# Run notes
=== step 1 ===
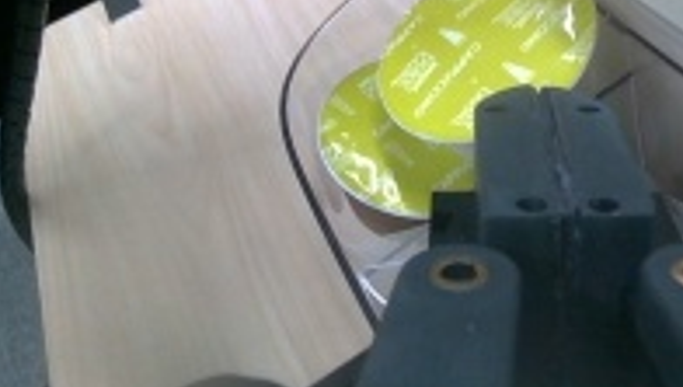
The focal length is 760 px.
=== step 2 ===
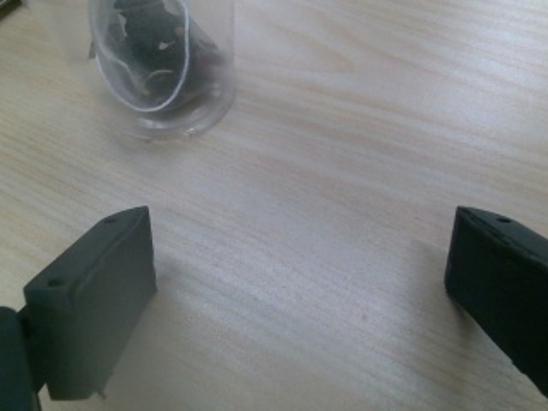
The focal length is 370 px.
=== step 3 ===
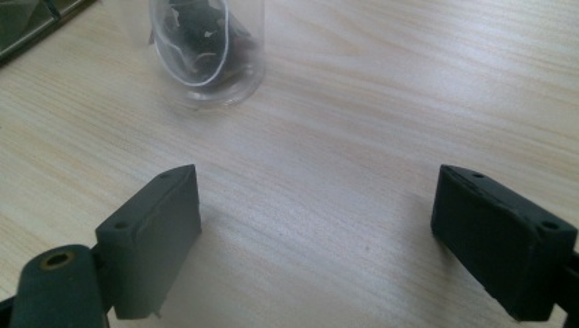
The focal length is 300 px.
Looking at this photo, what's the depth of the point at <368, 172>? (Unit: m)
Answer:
~0.118m
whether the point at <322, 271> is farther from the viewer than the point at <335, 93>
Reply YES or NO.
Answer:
NO
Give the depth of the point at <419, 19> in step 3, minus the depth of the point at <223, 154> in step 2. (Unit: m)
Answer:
0.031m
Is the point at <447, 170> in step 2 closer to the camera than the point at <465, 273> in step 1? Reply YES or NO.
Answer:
NO
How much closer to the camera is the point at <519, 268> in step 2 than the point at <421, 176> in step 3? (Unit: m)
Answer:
0.046m
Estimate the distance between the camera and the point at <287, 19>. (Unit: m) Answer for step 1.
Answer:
~0.418m
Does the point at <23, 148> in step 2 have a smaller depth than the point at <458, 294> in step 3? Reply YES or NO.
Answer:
NO
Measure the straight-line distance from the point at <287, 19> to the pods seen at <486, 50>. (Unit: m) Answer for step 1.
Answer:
~0.266m
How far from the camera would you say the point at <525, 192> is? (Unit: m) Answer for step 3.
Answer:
~0.113m
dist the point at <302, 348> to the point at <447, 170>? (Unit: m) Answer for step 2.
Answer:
~0.077m
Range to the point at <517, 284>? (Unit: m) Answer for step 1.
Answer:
~0.070m
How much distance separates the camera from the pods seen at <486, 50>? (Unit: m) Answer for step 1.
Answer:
~0.167m
